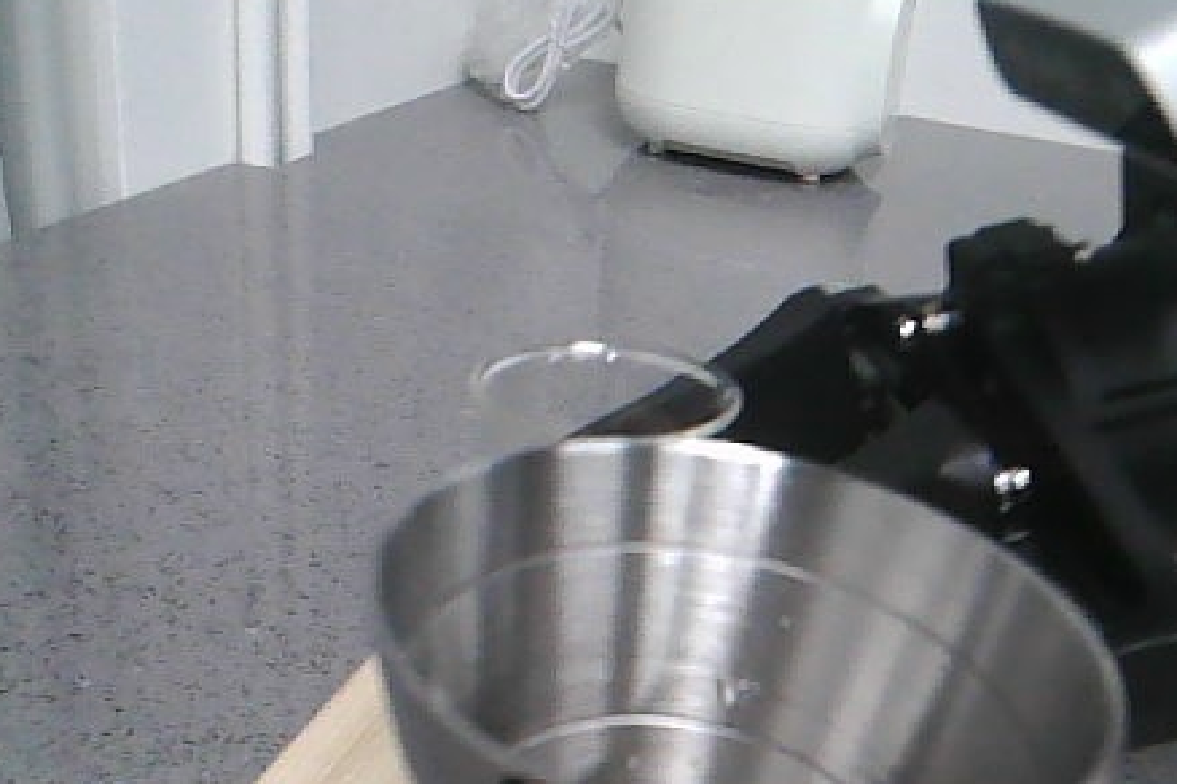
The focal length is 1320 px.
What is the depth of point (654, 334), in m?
0.662
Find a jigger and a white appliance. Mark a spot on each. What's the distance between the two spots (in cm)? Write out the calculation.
Jigger: pixel (713, 680), depth ≈ 10.7 cm
White appliance: pixel (761, 33), depth ≈ 92.8 cm
Offset across the image ≈ 35.6 cm
Depth offset = 92.8 - 10.7 = 82.1 cm
Distance = √(offset across the image² + depth offset²) = √(35.6² + 82.1²) = 89.5 cm
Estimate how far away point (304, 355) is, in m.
0.581
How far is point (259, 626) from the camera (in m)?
0.395
